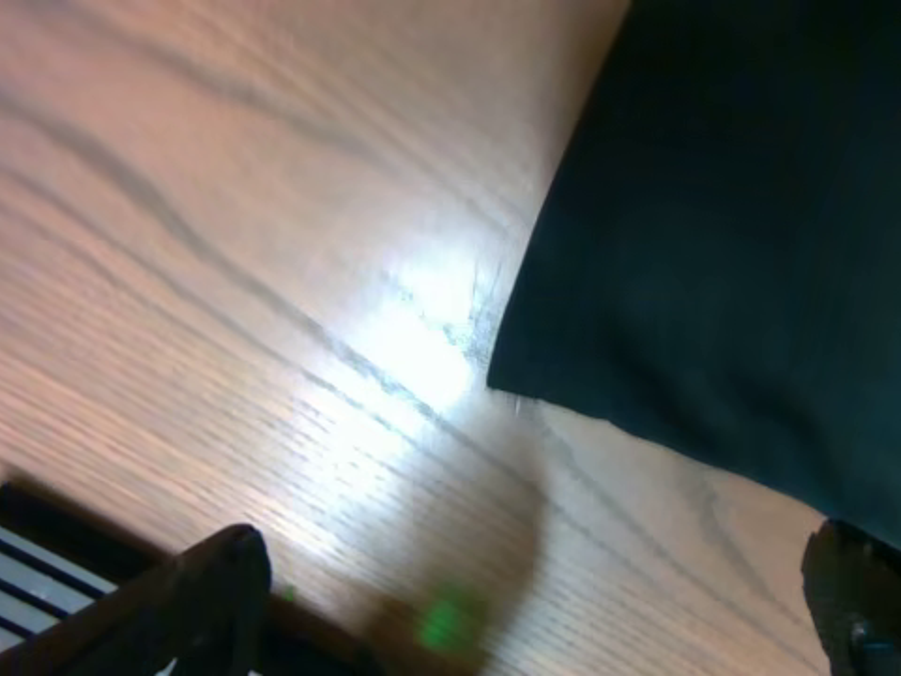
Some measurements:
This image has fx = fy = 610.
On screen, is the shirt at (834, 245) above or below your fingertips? above
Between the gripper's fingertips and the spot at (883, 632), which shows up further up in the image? the gripper's fingertips
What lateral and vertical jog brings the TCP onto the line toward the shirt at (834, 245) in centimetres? right by 9.9 cm; up by 1.1 cm
